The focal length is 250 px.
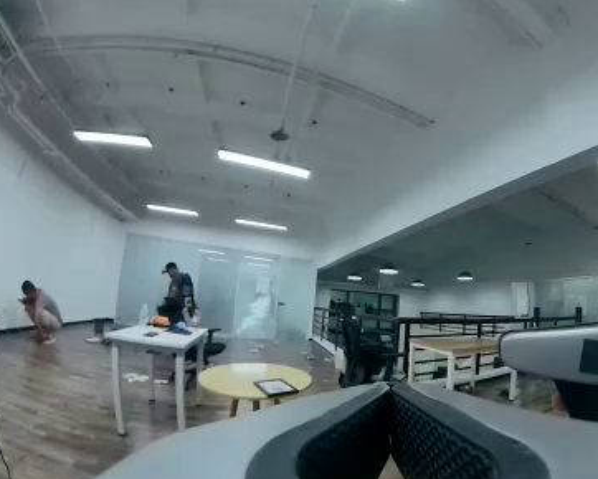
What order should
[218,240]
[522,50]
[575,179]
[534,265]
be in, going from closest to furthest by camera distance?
[522,50] → [575,179] → [534,265] → [218,240]

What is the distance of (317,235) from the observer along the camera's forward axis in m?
7.501

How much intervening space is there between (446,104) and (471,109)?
20.20 inches

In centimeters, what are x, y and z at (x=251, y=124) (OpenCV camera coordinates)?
(-81.2, -181.2, 402.6)

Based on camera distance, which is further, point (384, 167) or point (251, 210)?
point (251, 210)

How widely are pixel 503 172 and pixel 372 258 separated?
5.384m

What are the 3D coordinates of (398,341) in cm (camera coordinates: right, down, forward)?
(120.5, 130.3, 281.9)

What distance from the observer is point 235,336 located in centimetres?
672.9

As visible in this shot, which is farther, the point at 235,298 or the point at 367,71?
the point at 235,298

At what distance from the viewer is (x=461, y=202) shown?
1.988m

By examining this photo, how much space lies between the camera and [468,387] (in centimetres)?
259.0

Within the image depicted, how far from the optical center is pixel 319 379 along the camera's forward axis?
11.348ft

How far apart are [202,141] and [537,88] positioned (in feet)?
16.511

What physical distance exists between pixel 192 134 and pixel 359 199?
10.832 ft

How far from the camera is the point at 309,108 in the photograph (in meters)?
3.289

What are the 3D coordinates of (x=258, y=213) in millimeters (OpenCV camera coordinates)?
(-1151, -722, 7402)

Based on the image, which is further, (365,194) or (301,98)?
(365,194)

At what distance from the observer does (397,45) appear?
2.029 m

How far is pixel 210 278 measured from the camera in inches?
274.34

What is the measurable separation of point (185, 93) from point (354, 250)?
3.716 m

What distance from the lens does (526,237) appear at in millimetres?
4776

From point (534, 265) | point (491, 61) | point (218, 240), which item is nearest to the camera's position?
point (491, 61)

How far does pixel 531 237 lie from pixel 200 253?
8.992 meters
